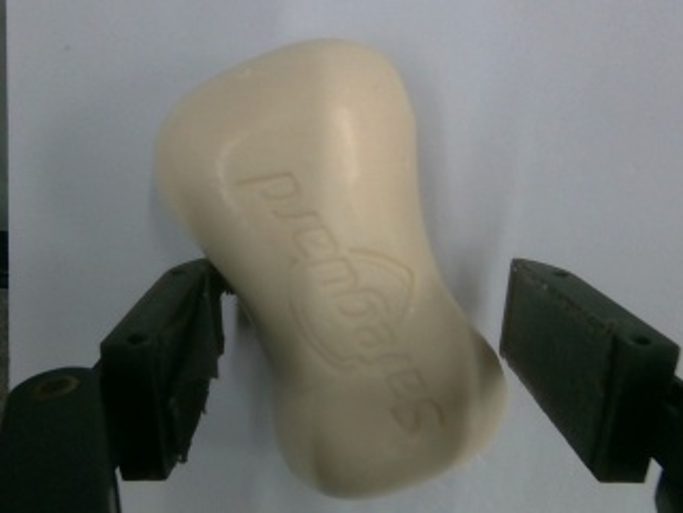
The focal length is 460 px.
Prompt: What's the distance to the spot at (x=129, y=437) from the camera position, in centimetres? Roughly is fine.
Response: roughly 7 cm

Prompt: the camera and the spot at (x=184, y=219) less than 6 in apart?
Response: yep

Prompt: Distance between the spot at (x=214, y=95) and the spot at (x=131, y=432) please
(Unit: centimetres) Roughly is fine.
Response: roughly 6 cm

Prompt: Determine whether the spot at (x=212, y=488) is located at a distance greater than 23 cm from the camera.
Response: nope

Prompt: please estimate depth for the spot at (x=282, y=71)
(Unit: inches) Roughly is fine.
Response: roughly 4 in

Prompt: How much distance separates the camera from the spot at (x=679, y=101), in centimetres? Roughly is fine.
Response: roughly 11 cm

